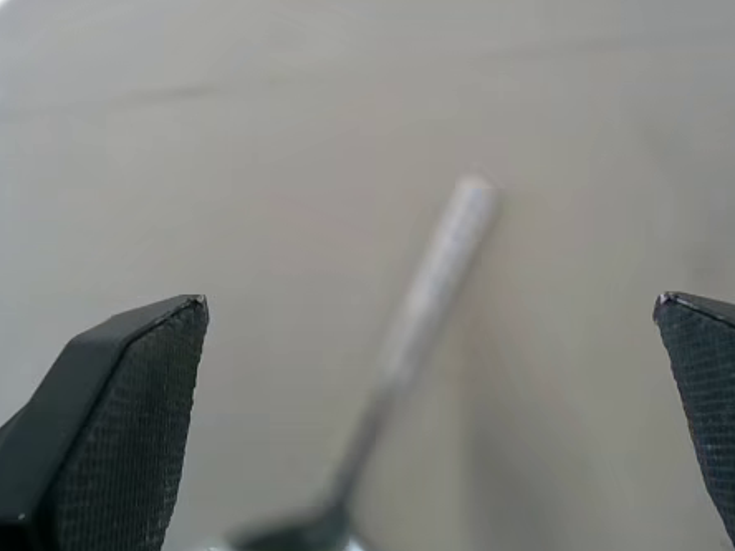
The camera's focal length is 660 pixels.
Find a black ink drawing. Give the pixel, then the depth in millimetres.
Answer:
not in frame
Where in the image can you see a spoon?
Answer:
x=403, y=353
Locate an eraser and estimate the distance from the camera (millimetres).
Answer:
eraser not visible
